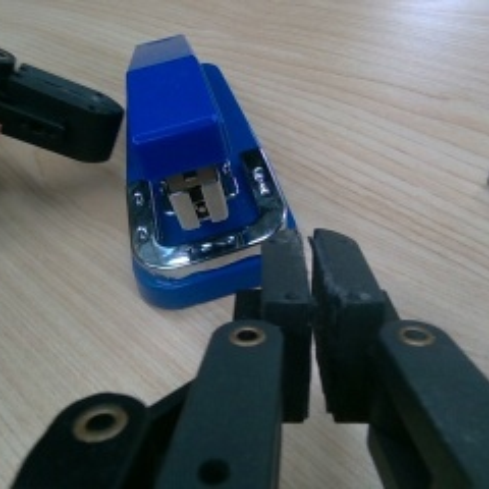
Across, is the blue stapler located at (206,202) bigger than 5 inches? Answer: no
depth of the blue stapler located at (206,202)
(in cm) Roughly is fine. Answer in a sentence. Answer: The blue stapler located at (206,202) is at a depth of 13 centimetres.
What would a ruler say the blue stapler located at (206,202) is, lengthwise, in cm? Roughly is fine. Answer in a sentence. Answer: Lengthwise, the blue stapler located at (206,202) comes in at around 8 centimetres.
